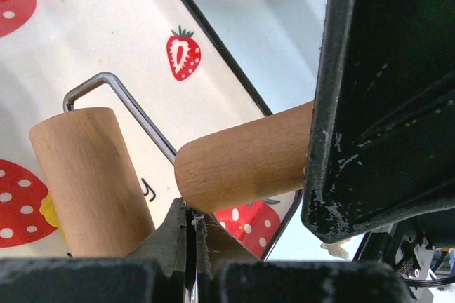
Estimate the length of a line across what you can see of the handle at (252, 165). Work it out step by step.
Physical size ~ 2.6 cm
Edges: (239, 125), (263, 198)
Size in pixels = sqrt((263 - 239)**2 + (198 - 125)**2) = 77 px
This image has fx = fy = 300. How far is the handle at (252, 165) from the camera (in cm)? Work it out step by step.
Depth = focal length * physical size / size in pixels = 300 * 2.6 / 77 = 10.1 cm
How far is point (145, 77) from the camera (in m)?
0.221
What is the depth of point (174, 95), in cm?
23.1
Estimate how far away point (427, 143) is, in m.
0.064
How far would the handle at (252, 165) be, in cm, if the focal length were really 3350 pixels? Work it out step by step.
Depth = focal length * physical size / size in pixels = 3350 * 2.6 / 77 = 113.1 cm
